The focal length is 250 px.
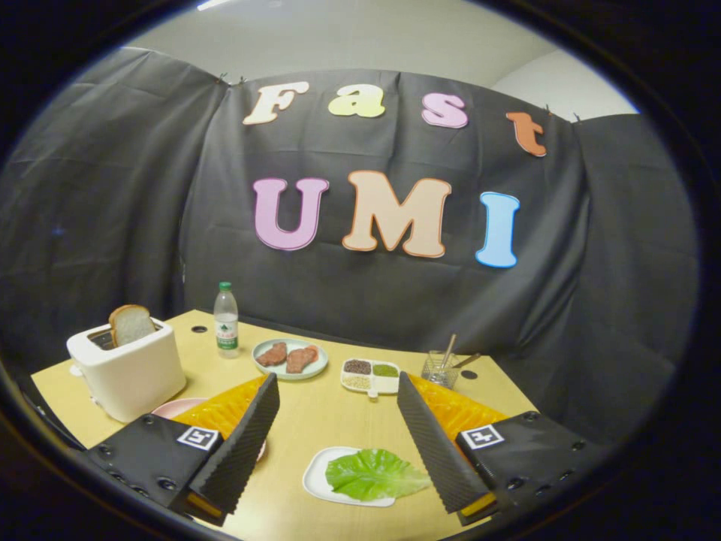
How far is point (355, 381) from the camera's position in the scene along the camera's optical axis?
1.784 ft

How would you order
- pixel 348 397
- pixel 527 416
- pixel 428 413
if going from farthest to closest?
pixel 348 397, pixel 428 413, pixel 527 416

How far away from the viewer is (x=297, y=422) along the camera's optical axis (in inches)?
14.71

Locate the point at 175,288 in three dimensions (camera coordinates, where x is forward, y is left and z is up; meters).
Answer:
(0.852, 0.806, -0.079)

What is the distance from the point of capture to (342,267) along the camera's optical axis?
89.9 centimetres

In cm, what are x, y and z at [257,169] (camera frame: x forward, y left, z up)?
(88.4, 41.9, 49.0)

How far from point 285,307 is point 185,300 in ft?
1.612

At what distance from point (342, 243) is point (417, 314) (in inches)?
15.93

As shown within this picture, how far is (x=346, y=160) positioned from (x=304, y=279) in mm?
549

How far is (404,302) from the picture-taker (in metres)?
0.886

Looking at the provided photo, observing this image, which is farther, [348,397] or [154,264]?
[154,264]

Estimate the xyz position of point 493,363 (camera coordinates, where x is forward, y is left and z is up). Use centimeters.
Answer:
(70.4, -46.3, -35.8)

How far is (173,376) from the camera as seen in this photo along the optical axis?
0.335 metres

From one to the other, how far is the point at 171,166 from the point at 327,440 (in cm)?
123.7

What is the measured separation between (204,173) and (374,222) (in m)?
0.817

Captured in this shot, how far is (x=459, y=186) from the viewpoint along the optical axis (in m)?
0.818

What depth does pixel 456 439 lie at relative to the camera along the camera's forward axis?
0.217ft

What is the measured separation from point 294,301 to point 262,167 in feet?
2.133

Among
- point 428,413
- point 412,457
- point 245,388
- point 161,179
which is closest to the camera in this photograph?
point 428,413

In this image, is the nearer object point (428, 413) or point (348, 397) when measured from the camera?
point (428, 413)

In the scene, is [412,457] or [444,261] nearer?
[412,457]

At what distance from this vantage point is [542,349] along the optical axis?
77.7 cm

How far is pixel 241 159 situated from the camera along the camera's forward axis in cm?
87.8
